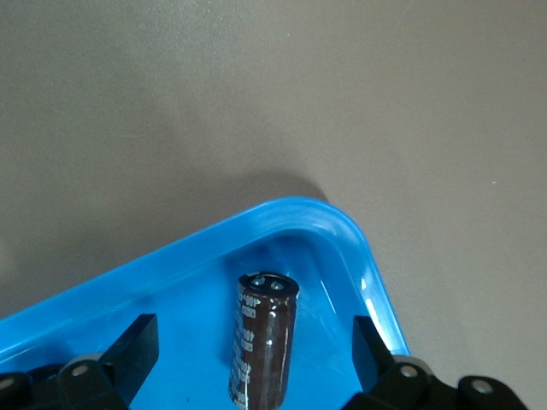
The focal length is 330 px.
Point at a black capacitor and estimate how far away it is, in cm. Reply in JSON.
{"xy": [267, 295], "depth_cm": 14.2}
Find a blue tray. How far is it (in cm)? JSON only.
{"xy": [43, 332], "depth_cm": 13.5}
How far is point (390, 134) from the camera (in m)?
0.168
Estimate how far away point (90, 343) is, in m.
0.169
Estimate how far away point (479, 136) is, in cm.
17.3
